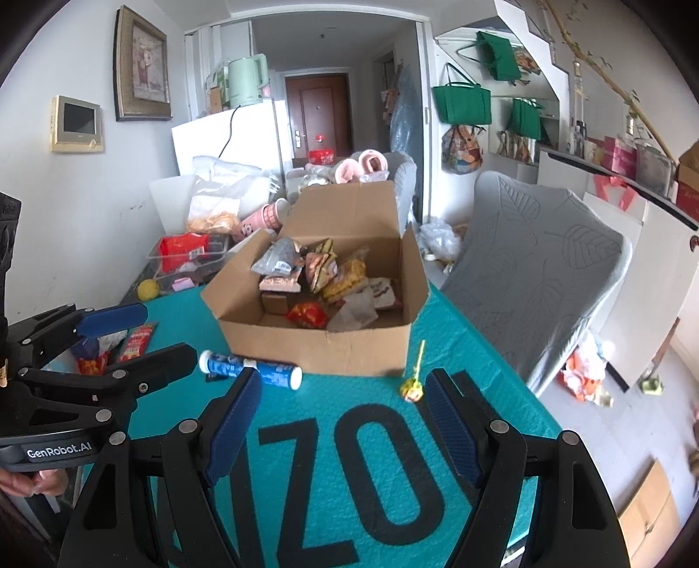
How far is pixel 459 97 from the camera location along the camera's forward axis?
1382 mm

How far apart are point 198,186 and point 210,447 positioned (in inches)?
26.60

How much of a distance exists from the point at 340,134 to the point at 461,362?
403.0 centimetres

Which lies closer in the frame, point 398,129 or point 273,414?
point 273,414

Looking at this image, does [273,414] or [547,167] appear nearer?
[273,414]

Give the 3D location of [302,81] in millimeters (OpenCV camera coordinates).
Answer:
(-605, -3105, 2907)

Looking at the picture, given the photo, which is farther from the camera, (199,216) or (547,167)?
(547,167)

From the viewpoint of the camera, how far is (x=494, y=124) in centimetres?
168.3

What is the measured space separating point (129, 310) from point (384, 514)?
276 millimetres

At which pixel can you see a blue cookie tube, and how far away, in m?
[277, 375], 0.312 m

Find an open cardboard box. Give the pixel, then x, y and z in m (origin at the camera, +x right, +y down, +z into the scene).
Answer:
[323, 350], at (-0.023, 0.060, 0.304)

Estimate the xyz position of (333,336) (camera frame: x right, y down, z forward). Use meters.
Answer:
(-0.012, 0.041, 0.285)

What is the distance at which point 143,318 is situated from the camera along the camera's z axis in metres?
0.160

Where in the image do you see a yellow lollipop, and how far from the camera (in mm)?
(413, 385), 287 mm

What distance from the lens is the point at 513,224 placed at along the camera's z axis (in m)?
0.506

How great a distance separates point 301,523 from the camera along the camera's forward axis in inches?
7.30

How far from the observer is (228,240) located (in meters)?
0.636

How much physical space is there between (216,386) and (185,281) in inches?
12.17

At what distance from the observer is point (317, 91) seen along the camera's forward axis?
3.031 meters

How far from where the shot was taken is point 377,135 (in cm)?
281.4
